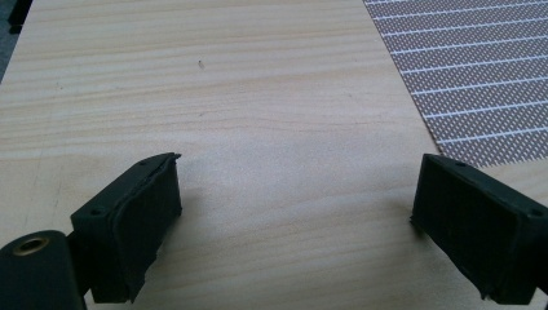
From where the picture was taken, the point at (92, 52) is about 13 centimeters away.
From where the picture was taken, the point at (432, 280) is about 9 centimeters away.
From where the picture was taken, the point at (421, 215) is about 8 centimeters away.
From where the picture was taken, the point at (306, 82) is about 13 centimeters away.
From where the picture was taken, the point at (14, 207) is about 10 centimeters away.
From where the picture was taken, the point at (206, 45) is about 14 centimeters away.
